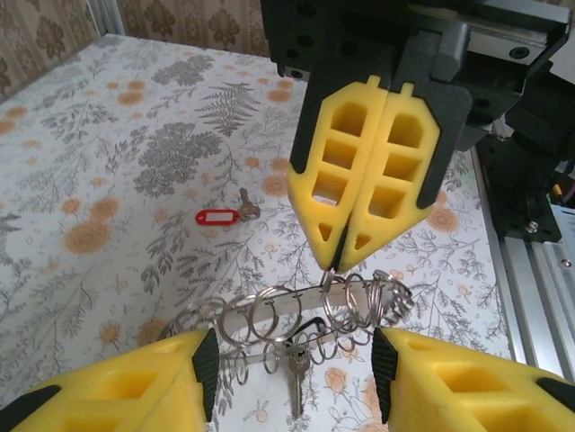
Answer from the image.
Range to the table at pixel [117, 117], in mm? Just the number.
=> 519
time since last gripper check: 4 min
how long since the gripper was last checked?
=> 4 min
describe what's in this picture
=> Yellow and black gripper fingers are around a strip with metal rings and a key, with a red-tagged key lying nearby on a floral-patterned table.
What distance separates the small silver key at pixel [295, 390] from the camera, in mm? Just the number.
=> 279
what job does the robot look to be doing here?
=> It seems to be handling keys and metal rings on a table.
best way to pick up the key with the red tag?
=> Pinch it gently by the tag
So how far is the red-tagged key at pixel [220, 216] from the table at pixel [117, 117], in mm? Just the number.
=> 262
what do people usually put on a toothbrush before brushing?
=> Toothpaste
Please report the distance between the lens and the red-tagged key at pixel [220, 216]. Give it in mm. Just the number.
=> 398
